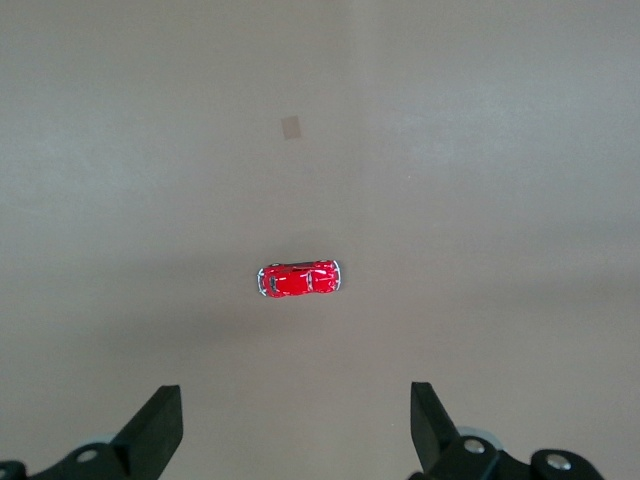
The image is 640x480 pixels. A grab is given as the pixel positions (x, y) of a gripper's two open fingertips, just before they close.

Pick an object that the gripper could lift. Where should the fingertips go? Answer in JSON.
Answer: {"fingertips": [[296, 257], [302, 298]]}

